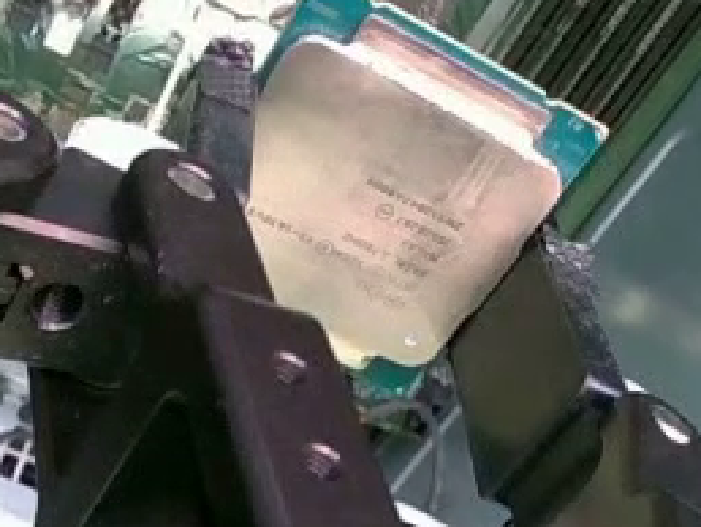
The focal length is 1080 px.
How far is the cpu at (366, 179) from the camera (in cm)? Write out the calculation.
Physical size ~ 4.1 cm
Edge pixels: (254, 113), (509, 263)
Size in pixels = sqrt((509 - 254)**2 + (263 - 113)**2) = 296 px
Distance = focal length * physical size / size in pixels = 1080 * 4.1 / 296 = 15.0 cm
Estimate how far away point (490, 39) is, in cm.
27.3
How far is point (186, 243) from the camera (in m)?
0.099
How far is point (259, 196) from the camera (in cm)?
14.6
